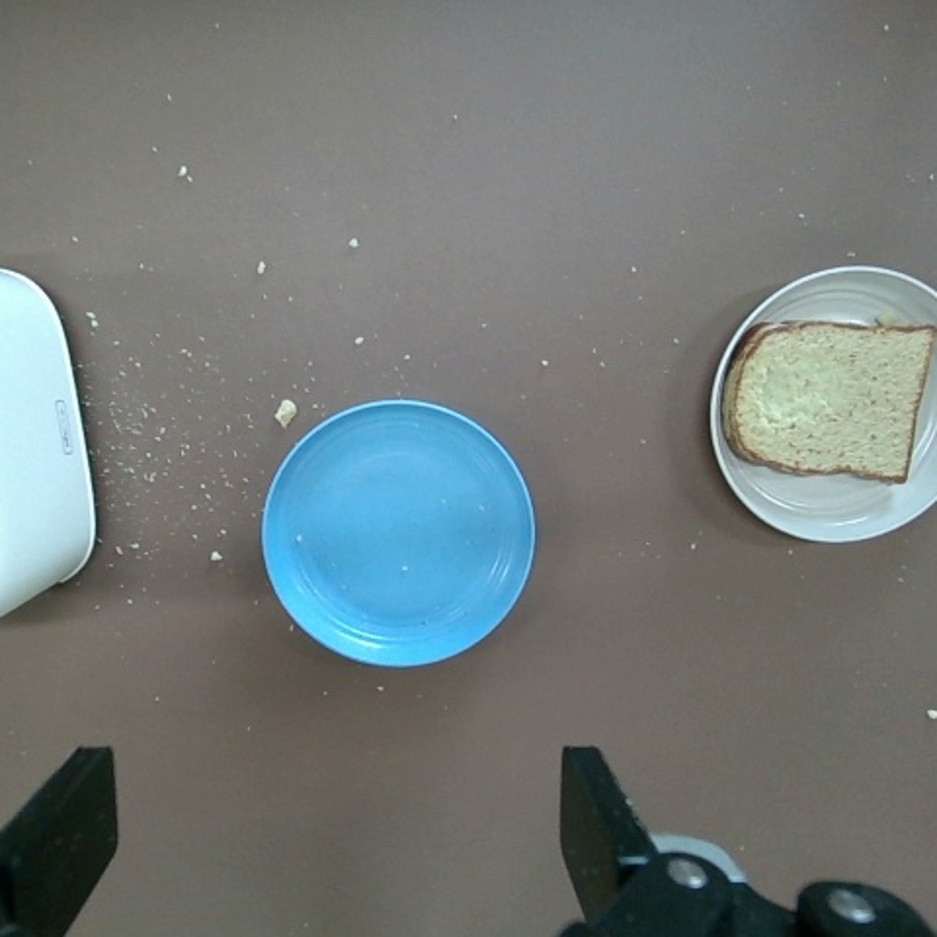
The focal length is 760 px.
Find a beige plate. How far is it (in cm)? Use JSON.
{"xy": [852, 514], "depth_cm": 56.4}
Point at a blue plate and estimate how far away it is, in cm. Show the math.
Pixel: (399, 529)
Edges: (260, 533), (535, 533)
Apparent span = 535 − 260 = 275 px
Physical span ≈ 20.1 cm
Distance = focal length × physical span / apparent span = 760 × 20.1 / 275 = 55.5 cm
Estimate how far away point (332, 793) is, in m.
0.605
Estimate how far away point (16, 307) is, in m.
0.480
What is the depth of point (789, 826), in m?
0.612
